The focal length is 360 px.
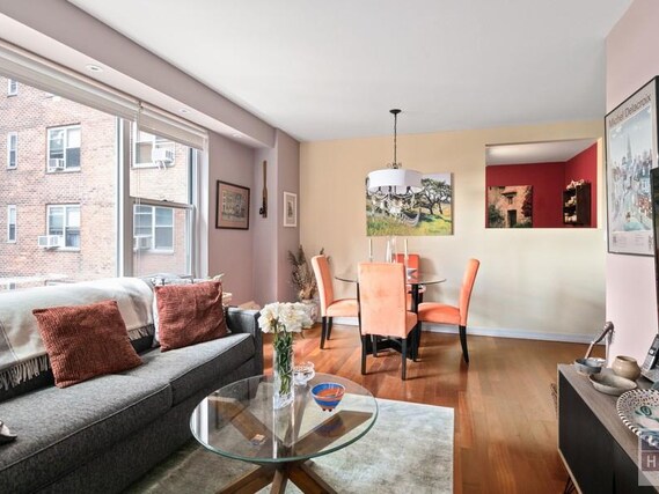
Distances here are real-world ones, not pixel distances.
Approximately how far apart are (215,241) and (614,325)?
3531mm

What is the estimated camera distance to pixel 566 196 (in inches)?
229

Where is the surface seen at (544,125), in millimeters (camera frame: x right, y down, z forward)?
(2486, -1403, 4142)

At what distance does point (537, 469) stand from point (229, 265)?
11.1 feet

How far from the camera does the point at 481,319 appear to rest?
4.38 meters

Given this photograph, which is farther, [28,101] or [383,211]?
[383,211]

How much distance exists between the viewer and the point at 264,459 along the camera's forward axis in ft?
4.21

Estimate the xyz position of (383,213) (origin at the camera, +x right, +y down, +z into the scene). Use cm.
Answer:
(72, -44, 472)

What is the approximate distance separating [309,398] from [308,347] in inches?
83.9

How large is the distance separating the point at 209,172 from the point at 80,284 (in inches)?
74.1

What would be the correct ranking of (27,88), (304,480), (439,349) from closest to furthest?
(304,480) < (27,88) < (439,349)

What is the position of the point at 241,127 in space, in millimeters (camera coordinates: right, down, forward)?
(-926, -1261, 3833)

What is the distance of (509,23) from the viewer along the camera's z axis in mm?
2227

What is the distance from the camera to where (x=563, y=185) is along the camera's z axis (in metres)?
6.02

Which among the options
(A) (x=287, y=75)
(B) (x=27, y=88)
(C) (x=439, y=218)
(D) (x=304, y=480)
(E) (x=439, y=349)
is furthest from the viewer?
(C) (x=439, y=218)

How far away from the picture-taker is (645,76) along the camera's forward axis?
1828 mm

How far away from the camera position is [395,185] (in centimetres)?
330

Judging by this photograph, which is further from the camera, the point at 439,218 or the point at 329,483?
the point at 439,218

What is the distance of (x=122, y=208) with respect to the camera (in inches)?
116

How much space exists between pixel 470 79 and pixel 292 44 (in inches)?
60.0

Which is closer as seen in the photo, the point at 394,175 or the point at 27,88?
the point at 27,88

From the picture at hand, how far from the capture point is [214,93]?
339cm

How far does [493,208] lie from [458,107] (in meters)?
3.24
